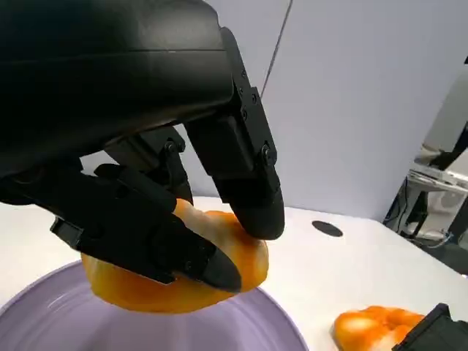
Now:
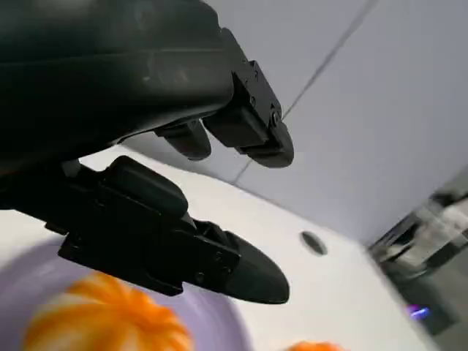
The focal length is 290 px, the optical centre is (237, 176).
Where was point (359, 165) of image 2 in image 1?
[342, 140]
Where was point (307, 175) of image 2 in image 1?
[297, 165]
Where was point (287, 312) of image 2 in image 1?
[322, 293]
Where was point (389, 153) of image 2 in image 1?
[365, 120]
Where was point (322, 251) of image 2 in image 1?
[337, 234]
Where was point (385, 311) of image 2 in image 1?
[422, 271]
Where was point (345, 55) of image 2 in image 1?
[290, 43]
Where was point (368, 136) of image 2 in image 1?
[339, 110]
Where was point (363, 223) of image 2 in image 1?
[367, 197]
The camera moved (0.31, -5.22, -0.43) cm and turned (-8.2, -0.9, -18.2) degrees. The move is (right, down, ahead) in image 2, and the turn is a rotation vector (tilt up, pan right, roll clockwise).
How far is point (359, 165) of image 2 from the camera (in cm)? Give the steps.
In image 1: (342, 140)
Lens distortion: small
Without the rotation = (342, 140) rotated by (8.2, 0.9, 18.2) degrees = (362, 134)
Shift in y = 134 − 165 = -31 px
Pixels from centre = 134 − 176 = -42 px
Depth = (focal length × move down − pixels from centre × move ahead) / shift = (290 × (-5.22) − (-42) × (-0.43)) / (-31) = (-1513.8 − 18.06) / (-31) = -1531.86 / (-31) = 49.4 cm
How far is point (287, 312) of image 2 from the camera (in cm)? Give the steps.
In image 1: (322, 293)
Lens distortion: small
Without the rotation = (322, 293) rotated by (8.2, 0.9, 18.2) degrees = (290, 268)
Shift in y = 268 − 312 = -44 px
Pixels from centre = 268 − 176 = 92 px
Depth = (focal length × move down − pixels from centre × move ahead) / shift = (290 × (-5.22) − 92 × (-0.43)) / (-44) = (-1513.8 − (-39.56)) / (-44) = -1474.24 / (-44) = 33.5 cm
